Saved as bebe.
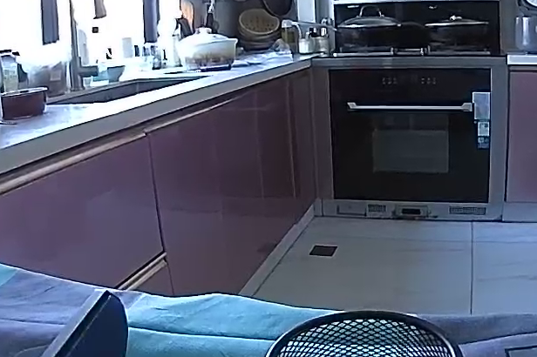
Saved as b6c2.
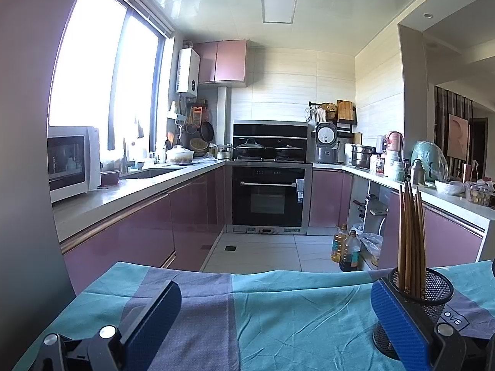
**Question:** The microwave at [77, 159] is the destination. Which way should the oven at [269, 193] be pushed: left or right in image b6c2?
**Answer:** left

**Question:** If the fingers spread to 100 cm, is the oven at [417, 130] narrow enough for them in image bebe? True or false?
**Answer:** true

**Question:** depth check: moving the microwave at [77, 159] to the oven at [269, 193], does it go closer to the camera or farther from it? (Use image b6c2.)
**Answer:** farther

